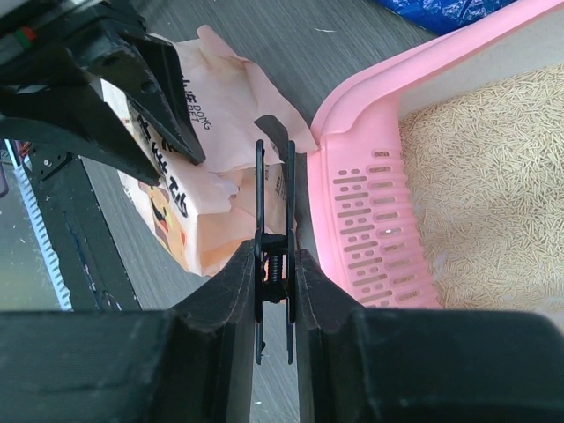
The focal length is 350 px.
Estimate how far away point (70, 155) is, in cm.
50.4
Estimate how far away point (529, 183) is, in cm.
29.8
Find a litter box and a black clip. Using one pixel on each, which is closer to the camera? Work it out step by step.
Litter box: at (365, 224), depth ≈ 26.2 cm
Black clip: at (273, 286), depth ≈ 13.2 cm
Comparison: 13.2 < 26.2
Closer to the camera: black clip
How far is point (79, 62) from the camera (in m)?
0.144
